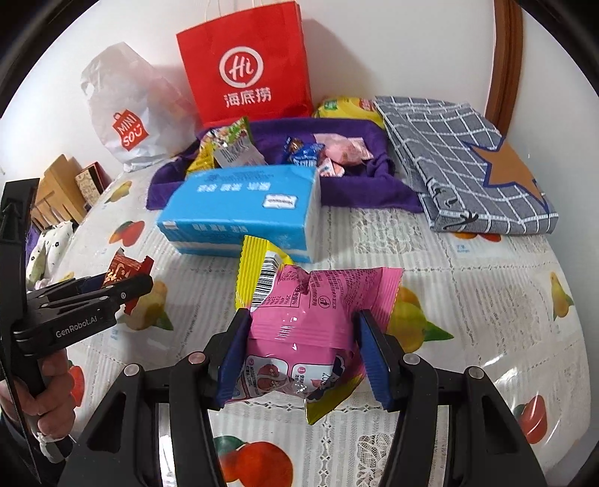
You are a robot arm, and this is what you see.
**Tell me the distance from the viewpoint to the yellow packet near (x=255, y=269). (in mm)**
It's roughly 131 millimeters from the lens.

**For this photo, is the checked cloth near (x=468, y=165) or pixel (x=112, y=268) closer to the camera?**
Pixel (x=112, y=268).

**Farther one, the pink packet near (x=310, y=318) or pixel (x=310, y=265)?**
Pixel (x=310, y=265) is the more distant one.

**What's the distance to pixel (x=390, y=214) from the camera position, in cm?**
Around 24.6 centimeters.

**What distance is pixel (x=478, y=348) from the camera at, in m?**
Estimated at 0.142 meters.

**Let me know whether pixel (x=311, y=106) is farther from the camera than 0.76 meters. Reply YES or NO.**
NO

